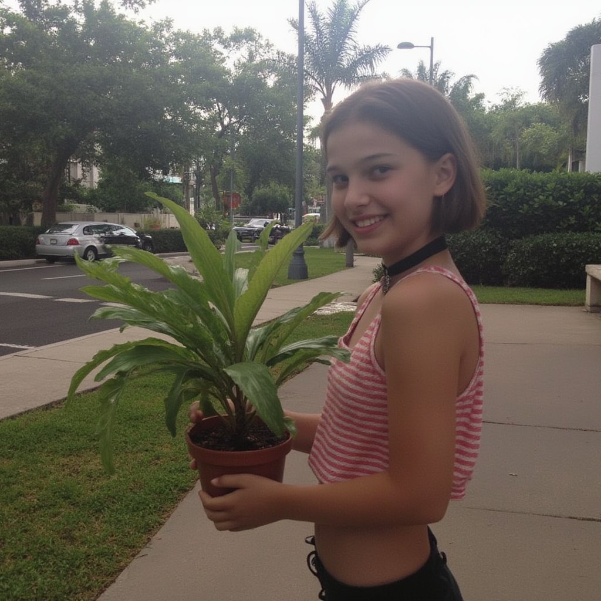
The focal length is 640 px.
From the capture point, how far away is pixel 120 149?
24.6 metres

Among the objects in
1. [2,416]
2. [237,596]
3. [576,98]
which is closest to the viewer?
[237,596]

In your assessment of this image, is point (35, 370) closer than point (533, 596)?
No

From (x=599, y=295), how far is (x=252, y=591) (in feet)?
28.9

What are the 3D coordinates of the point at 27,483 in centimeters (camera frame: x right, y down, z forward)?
(-147, 99, 342)

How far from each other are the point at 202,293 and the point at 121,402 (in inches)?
148

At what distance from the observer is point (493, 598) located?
2482mm

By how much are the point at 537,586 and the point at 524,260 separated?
10.8 metres

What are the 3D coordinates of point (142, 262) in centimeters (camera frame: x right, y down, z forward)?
(-32, -8, 130)

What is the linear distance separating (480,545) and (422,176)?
225 centimetres

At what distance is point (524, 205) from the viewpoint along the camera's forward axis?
42.2ft

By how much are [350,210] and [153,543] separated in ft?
7.26

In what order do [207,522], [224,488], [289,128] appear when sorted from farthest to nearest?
[289,128] → [207,522] → [224,488]

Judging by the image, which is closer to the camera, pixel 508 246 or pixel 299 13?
pixel 508 246

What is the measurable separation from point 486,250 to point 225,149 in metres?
27.4

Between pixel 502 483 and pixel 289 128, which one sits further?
pixel 289 128

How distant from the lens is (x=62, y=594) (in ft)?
7.95

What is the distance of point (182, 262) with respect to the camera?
18.1m

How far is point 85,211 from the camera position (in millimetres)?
40906

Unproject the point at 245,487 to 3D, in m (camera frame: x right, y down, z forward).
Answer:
(-0.10, 0.33, 1.12)

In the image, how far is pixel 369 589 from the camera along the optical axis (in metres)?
1.23

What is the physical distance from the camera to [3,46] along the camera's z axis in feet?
73.6

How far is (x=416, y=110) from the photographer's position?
1.16m
